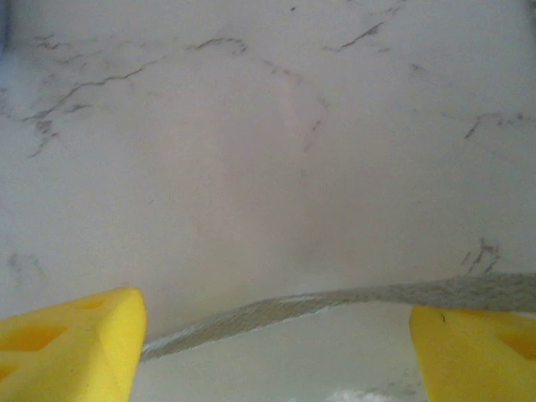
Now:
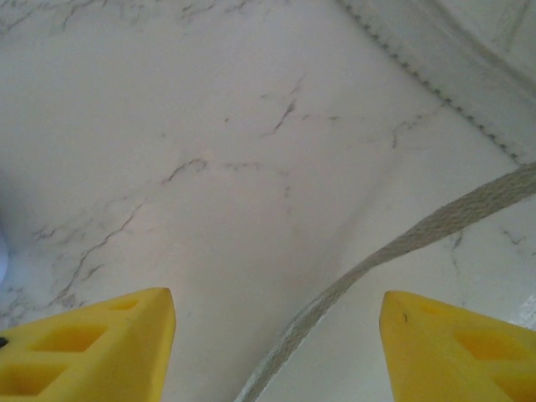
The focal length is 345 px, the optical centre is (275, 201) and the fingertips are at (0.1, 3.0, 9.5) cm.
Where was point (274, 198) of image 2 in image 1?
[299, 126]
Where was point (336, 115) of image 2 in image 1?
[421, 65]
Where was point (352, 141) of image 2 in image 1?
[422, 105]
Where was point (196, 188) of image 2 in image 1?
[222, 72]
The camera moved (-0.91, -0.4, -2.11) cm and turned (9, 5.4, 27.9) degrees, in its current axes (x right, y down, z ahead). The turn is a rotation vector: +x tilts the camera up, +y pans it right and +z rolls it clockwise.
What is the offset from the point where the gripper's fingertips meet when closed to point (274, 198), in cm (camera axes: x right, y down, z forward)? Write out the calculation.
In image 1: (299, 126)
Lens distortion: small
Corrected for the turn = (299, 126) rotated by (-9, -5.4, -27.9) degrees = (243, 184)
Parallax in x = 243 - 274 = -31 px
Pixels from centre = 243 - 275 = -32 px
Depth = (focal length * move right - pixels from centre * move ahead) / parallax = (345 * (-0.91) - (-32) * (-2.11)) / (-31) = (-313.95 - 67.52) / (-31) = -381.47 / (-31) = 12.3 cm
Right of the camera = (x - centre x) * depth / focal length = (274 - 275) * 12.3 / 345 = 0.0 cm
Down from the camera = (y - centre y) * depth / focal length = (198 - 201) * 12.3 / 345 = -0.1 cm
Offset = (right, down, depth) - fingertips = (0.0, -0.1, 12.3) - (0.1, 3.0, 9.5) = (-0.1, -3.1, 2.8) cm
Would closing now pinch that exact spot? no
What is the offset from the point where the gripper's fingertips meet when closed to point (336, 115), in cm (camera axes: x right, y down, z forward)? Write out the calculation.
In image 1: (421, 65)
Lens distortion: small
Corrected for the turn = (421, 65) rotated by (-9, -5.4, -27.9) degrees = (317, 85)
Parallax in y = 85 - 115 = -30 px
Pixels from centre = 85 - 201 = -116 px
Depth = (focal length * move down - pixels from centre * move ahead) / parallax = (345 * (-0.4) - (-116) * (-2.11)) / (-30) = (-138 - 244.76) / (-30) = -382.76 / (-30) = 12.8 cm
Right of the camera = (x - centre x) * depth / focal length = (336 - 275) * 12.8 / 345 = 2.3 cm
Down from the camera = (y - centre y) * depth / focal length = (115 - 201) * 12.8 / 345 = -3.2 cm
Offset = (right, down, depth) - fingertips = (2.3, -3.2, 12.8) - (0.1, 3.0, 9.5) = (2.2, -6.2, 3.3) cm
Would closing now pinch that exact spot? no
